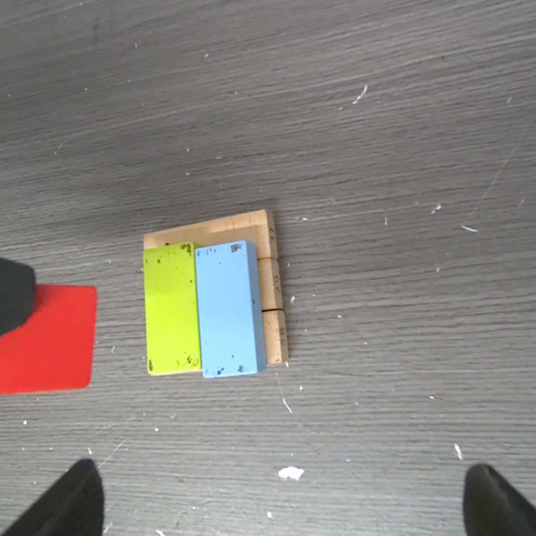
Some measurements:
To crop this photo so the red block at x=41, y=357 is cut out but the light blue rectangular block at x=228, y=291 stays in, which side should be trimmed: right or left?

Left.

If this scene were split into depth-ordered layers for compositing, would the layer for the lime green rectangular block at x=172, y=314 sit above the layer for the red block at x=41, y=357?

No.

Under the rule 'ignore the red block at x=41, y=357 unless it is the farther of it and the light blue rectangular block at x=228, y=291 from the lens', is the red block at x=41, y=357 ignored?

Yes.

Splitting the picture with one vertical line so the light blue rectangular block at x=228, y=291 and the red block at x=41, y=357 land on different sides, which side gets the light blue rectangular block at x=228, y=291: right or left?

Right.

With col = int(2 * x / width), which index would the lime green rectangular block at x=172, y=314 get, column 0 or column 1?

Column 0.

